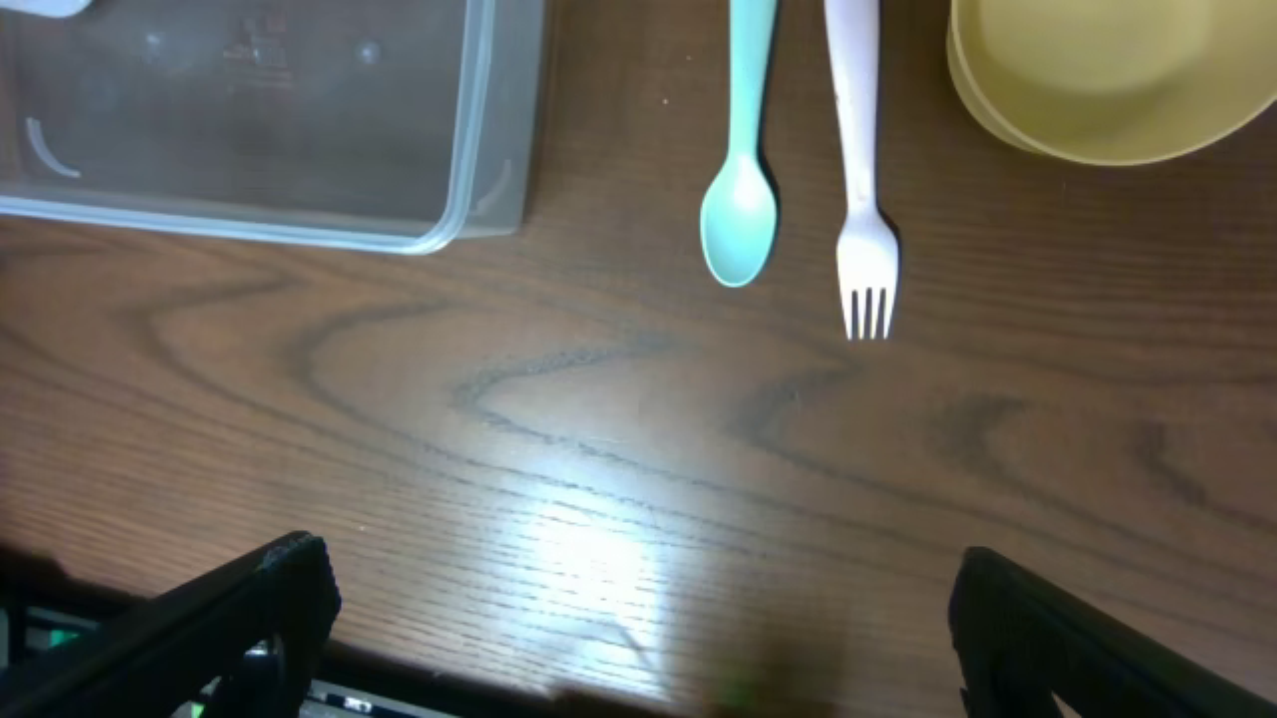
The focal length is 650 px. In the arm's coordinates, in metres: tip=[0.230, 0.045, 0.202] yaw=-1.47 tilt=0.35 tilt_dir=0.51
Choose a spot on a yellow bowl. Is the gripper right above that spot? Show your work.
Yellow bowl: at (1102, 80)
Where the gripper would land: (700, 382)
Error right in the picture ≈ 0.162 m
Error up in the picture ≈ 0.131 m
Picture right, in the arm's axes = (cos(yaw), sin(yaw)) = (cos(-1.47), sin(-1.47)) = (0.101, -0.995)
Picture up, in the arm's axes = (-sin(yaw), cos(yaw)) = (0.995, 0.101)
Move = error right * picture right + error up * picture up = 0.162 * (0.101, -0.995) + 0.131 * (0.995, 0.101) = (0.147, -0.148) m
New position = tip + move = (0.230, 0.045) + (0.147, -0.148) = (0.377, -0.103) m
Distance to move = sqrt(0.147^2 + (-0.148)^2) = 0.209 m
Lined up (within 0.02 m)? 0.209 >= 0.02, so no
